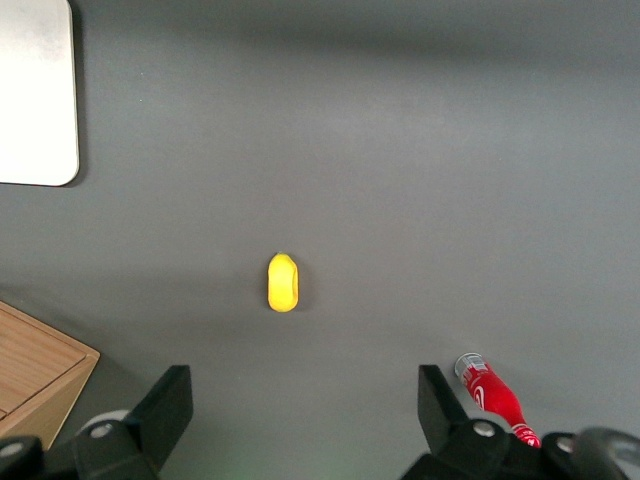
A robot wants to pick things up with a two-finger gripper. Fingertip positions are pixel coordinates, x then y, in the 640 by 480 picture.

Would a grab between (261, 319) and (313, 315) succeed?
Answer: No

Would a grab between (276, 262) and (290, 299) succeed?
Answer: No

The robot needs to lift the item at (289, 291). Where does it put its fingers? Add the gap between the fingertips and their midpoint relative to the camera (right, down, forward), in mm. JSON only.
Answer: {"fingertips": [[263, 281], [303, 281]], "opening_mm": 60, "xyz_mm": [-60, 60, 570]}

